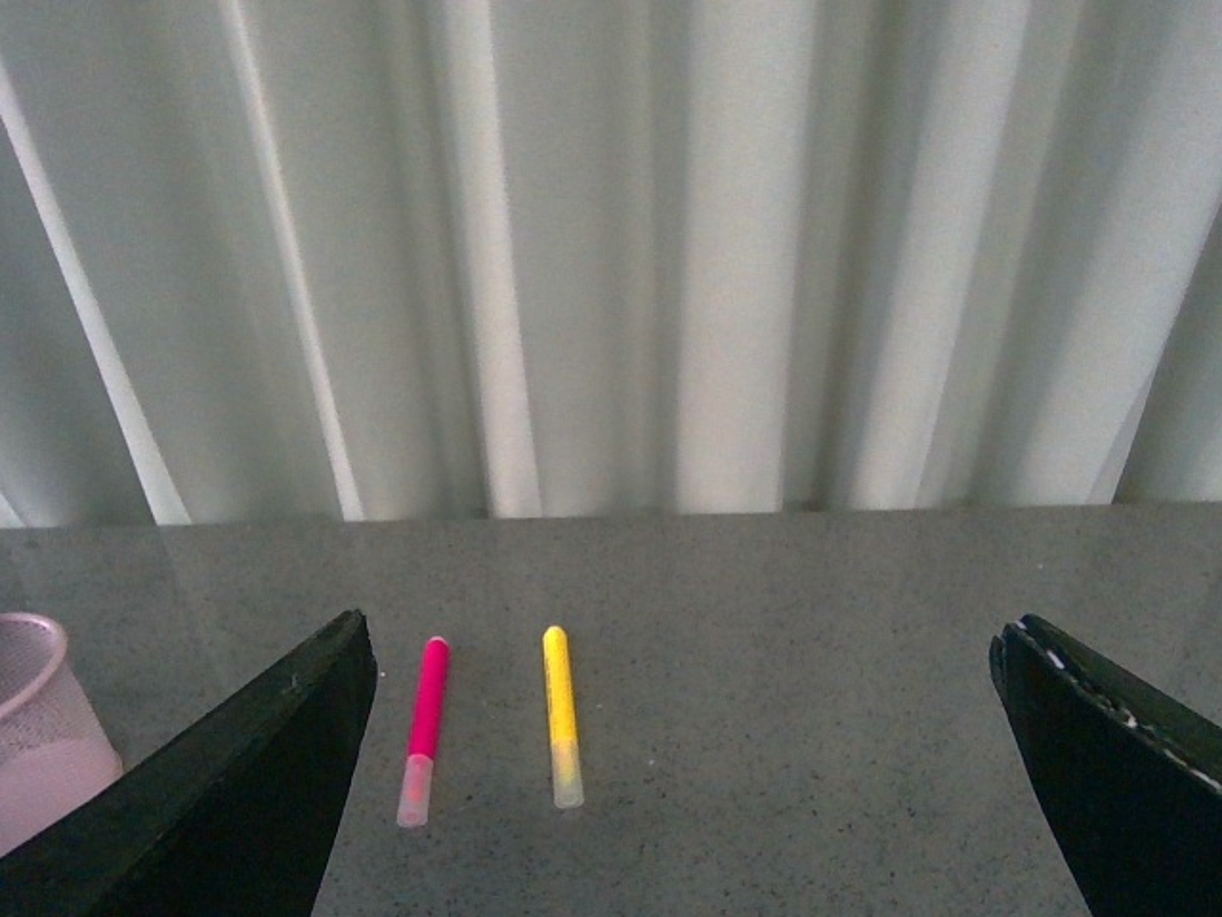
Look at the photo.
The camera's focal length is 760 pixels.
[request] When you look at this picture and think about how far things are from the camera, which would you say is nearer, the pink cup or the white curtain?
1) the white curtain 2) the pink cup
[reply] 2)
